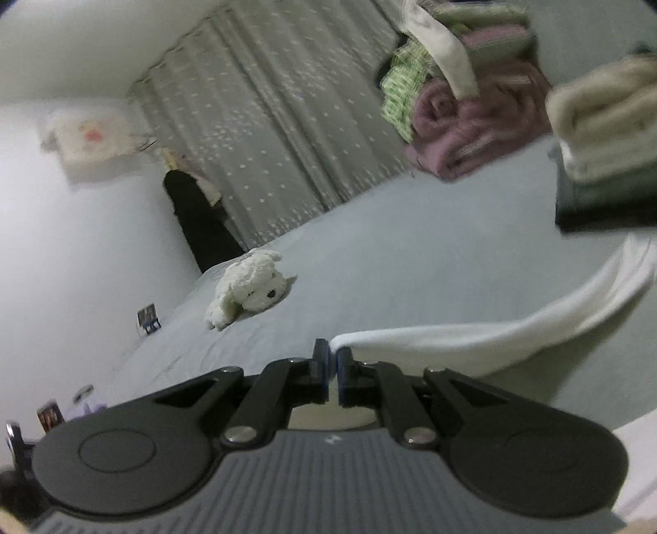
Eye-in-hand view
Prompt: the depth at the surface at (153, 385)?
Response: 0.58 m

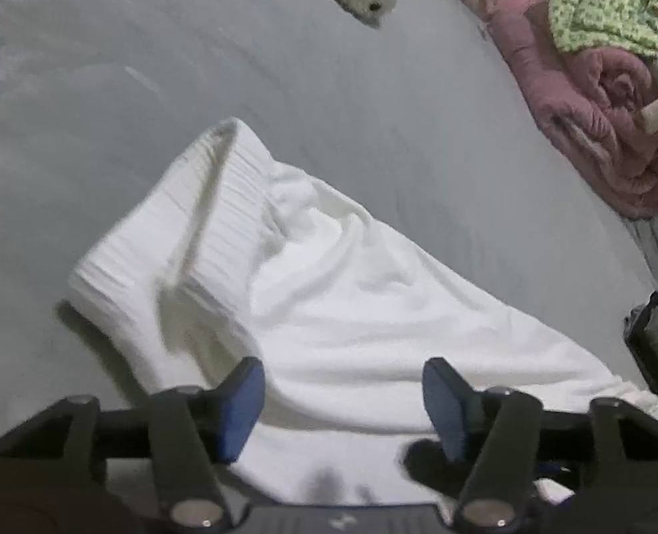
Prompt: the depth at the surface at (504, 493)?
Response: 0.06 m

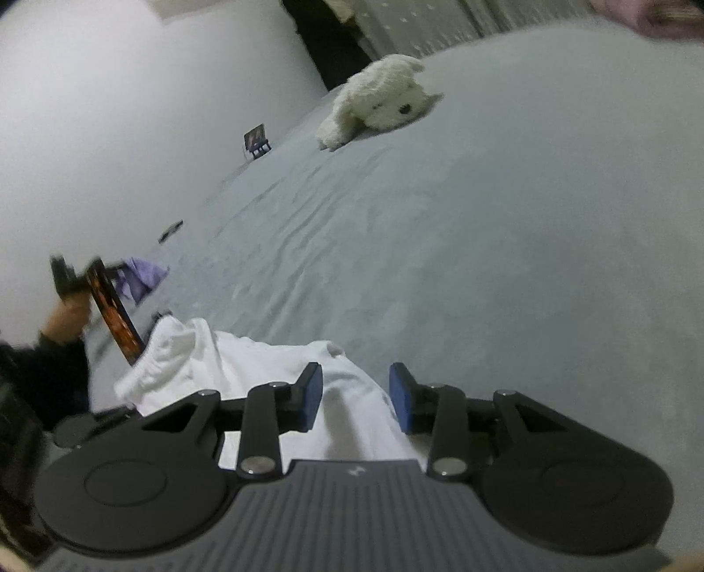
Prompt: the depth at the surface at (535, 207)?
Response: 0.21 m

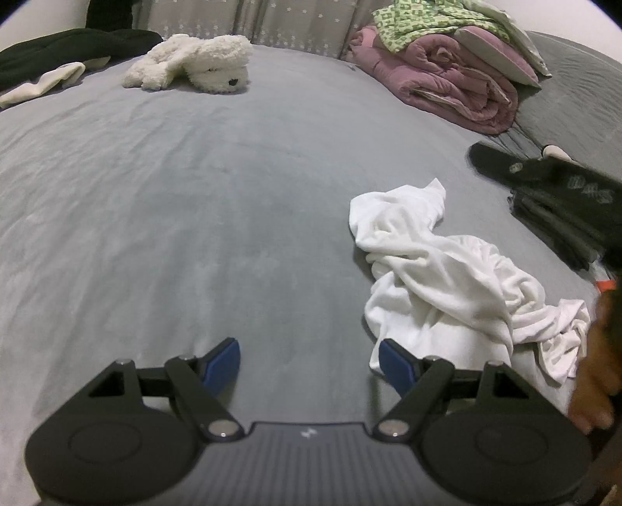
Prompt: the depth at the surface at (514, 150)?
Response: 0.80 m

